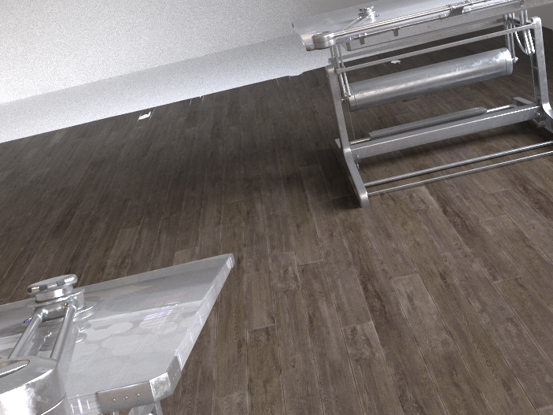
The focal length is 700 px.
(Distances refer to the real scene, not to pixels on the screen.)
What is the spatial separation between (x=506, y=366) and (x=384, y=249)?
2.86 ft

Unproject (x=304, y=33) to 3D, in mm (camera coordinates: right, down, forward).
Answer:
(133, -819, 3257)

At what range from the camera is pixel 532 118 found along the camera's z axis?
11.7 ft

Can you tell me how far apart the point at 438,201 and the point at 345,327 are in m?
0.98

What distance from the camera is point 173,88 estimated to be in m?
6.64

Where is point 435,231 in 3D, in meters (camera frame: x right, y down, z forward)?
(0.65, 0.10, 2.86)

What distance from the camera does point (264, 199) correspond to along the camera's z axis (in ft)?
11.7

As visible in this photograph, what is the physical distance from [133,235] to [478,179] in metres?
1.71

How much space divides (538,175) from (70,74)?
6.15m

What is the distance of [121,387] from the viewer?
2.46 ft

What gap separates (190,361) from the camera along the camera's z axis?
7.89 ft

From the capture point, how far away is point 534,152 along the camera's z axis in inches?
132

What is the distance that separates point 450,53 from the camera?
547cm

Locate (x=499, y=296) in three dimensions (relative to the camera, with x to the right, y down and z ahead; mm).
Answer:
(745, 297, 2347)

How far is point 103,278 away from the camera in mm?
3153

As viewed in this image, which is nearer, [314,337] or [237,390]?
[237,390]

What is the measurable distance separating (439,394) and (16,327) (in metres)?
1.20

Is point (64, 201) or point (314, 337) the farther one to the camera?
point (64, 201)

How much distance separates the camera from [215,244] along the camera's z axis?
3219 millimetres

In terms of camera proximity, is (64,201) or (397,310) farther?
(64,201)

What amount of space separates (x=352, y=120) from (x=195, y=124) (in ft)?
4.46

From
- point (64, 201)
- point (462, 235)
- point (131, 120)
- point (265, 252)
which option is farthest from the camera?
point (131, 120)

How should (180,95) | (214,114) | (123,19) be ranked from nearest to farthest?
(214,114), (180,95), (123,19)
